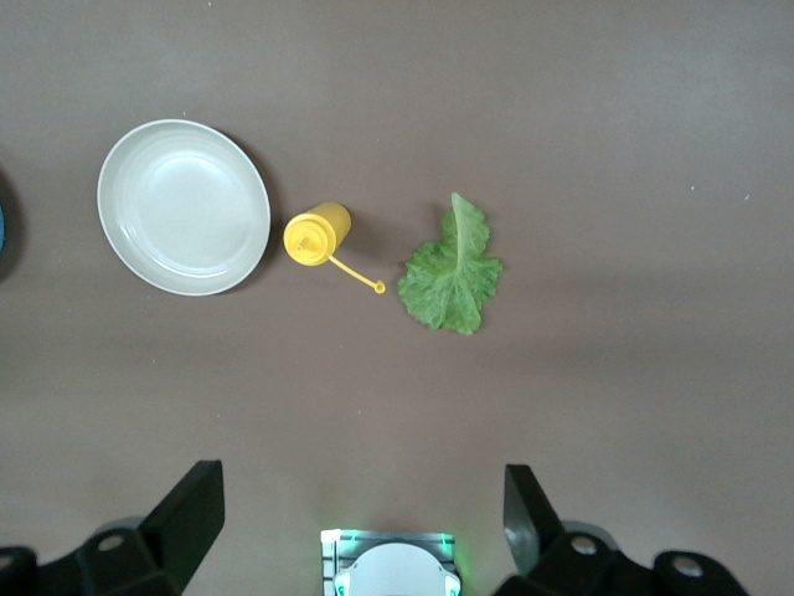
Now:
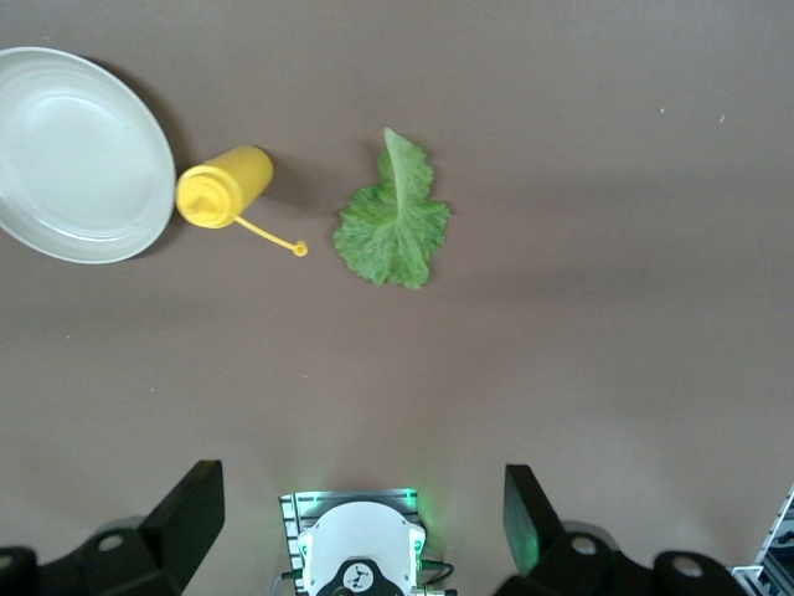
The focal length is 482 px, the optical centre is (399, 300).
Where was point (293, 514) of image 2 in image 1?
[331, 553]
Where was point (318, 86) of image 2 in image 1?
[396, 157]
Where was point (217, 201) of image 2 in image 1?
[319, 242]
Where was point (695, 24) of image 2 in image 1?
[719, 119]
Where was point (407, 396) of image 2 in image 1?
[452, 438]
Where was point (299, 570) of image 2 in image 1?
out of view
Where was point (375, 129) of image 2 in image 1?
[441, 194]
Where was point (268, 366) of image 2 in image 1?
[326, 400]
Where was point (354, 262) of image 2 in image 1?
[413, 308]
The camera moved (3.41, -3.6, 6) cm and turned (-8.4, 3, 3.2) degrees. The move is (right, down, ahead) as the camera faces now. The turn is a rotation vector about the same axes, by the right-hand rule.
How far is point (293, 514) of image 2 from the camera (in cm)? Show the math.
Match in image 1: (331, 553)
Lens distortion: small
Without the rotation = (331, 553) rotated by (8.4, -3, -3.2) degrees = (322, 474)
Parallax in y = 474 - 514 = -40 px
Pixels from centre = 474 - 300 = 174 px
Depth = (focal length * move down - pixels from centre * move ahead) / parallax = (482 * (-3.6) - 174 * 6) / (-40) = (-1735.2 - 1044) / (-40) = -2779.2 / (-40) = 69.5 cm
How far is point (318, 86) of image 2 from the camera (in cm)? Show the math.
Match in image 1: (396, 157)
Lens distortion: small
Without the rotation = (396, 157) rotated by (8.4, -3, -3.2) degrees = (359, 77)
Parallax in x = 359 - 318 = 41 px
Pixels from centre = 359 - 399 = -40 px
Depth = (focal length * move right - pixels from centre * move ahead) / parallax = (482 * 3.41 - (-40) * 6) / 41 = (1643.62 - (-240)) / 41 = 1883.62 / 41 = 45.9 cm
